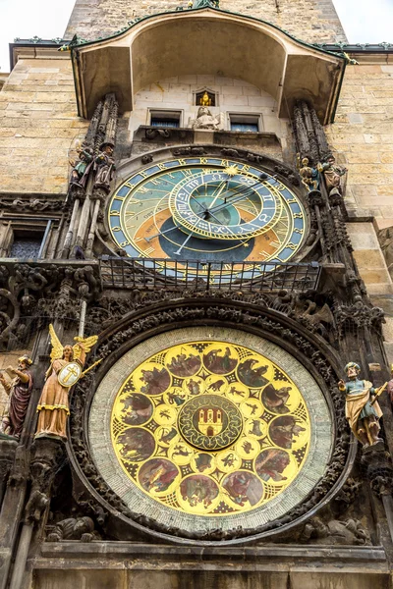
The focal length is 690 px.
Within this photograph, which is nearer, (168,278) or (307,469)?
(307,469)

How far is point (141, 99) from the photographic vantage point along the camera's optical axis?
44.1 ft

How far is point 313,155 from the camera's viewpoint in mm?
11391

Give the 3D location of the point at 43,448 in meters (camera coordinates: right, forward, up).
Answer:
(-1.50, 6.77, -1.51)

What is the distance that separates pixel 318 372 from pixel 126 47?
750 cm

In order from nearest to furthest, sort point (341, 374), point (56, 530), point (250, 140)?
point (56, 530)
point (341, 374)
point (250, 140)

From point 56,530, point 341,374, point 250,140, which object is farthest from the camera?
point 250,140

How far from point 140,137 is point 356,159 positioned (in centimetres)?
386

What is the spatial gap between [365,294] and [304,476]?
2.64 meters

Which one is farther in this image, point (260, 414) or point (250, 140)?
point (250, 140)

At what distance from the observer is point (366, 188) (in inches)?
461

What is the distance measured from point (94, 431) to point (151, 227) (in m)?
3.85

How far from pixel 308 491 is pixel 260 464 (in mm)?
595

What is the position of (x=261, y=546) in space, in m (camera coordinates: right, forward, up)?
(0.61, 6.46, -2.35)

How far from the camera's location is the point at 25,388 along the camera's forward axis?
7535mm

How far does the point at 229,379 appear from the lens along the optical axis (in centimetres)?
825

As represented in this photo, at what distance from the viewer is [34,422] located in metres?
7.18

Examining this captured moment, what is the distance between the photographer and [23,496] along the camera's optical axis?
257 inches

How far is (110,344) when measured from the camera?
8.22 m

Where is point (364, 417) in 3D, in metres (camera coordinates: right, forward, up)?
(1.72, 7.07, -1.26)

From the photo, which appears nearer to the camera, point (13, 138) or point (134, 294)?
point (134, 294)

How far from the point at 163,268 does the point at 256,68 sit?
6.23m

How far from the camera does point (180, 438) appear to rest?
25.1 ft
